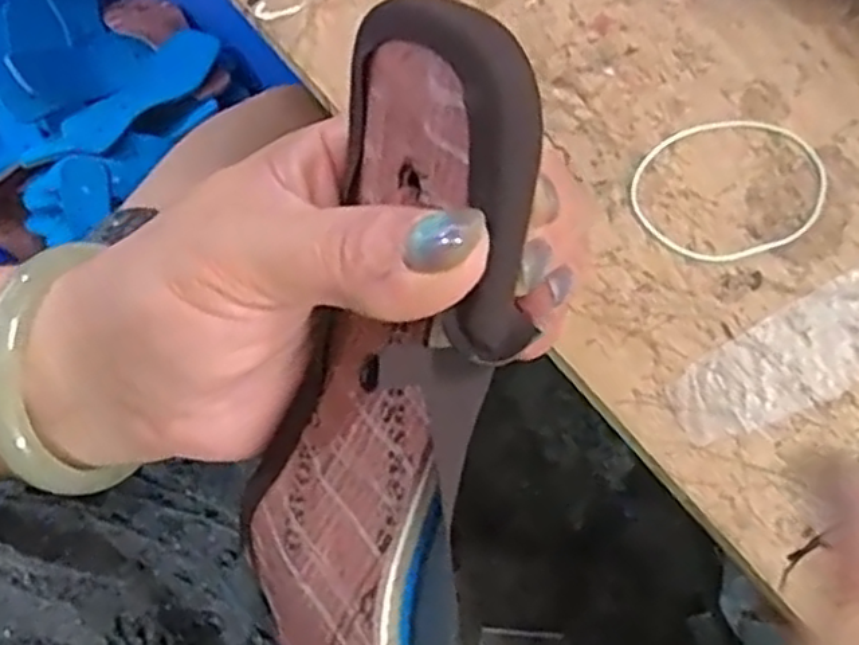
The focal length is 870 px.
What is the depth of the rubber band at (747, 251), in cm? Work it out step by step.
Edges: (628, 191), (827, 191)
Physical size ≈ 8.2 cm
Size in the image = 827 − 628 = 199 px
Distance = focal length × physical size ÷ size in the image = 870 × 8.2 ÷ 199 = 35.8 cm
